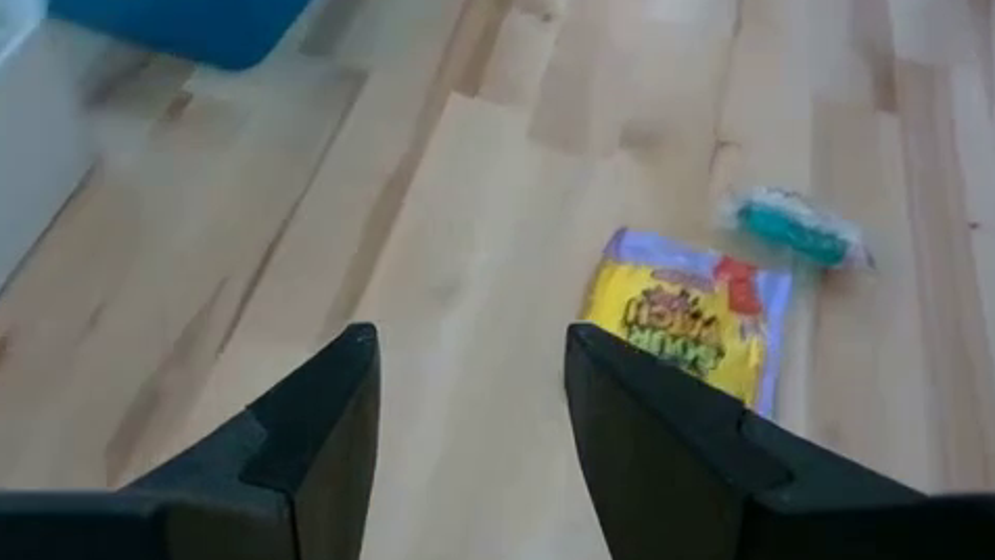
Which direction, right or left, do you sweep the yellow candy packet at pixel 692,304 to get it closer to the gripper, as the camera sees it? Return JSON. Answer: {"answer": "left"}
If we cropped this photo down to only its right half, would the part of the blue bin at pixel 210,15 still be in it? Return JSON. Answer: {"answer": "no"}
